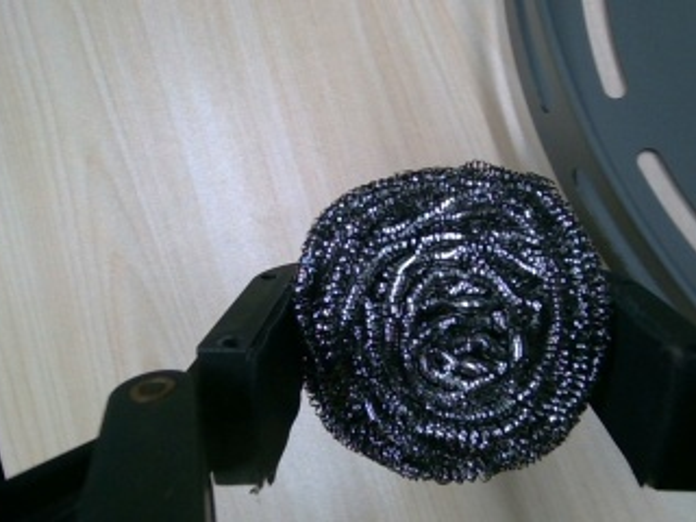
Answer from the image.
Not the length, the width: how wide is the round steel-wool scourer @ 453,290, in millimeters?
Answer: 45 mm
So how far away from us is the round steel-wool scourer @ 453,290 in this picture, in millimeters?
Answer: 65 mm
